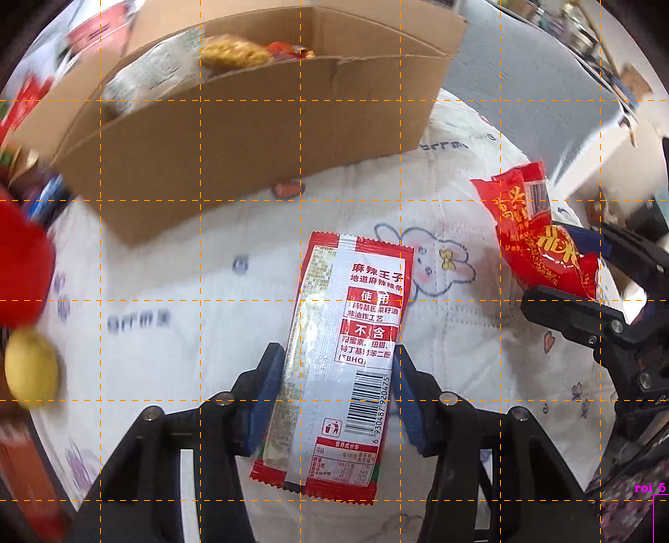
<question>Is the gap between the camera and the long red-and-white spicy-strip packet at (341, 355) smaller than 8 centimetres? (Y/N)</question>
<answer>N</answer>
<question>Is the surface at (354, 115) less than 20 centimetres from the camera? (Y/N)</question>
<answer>Y</answer>
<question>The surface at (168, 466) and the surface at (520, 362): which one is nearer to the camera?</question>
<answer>The surface at (168, 466)</answer>
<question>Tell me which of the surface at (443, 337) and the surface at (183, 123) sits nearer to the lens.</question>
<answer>The surface at (183, 123)</answer>
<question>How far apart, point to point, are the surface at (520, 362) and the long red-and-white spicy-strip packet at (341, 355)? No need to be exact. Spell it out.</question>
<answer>Twelve centimetres</answer>
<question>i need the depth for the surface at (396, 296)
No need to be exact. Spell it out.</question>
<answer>Thirteen centimetres</answer>
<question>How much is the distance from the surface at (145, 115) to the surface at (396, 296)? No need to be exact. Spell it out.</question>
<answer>Fourteen centimetres</answer>
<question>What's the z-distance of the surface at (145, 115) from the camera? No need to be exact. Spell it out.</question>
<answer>Seven centimetres</answer>
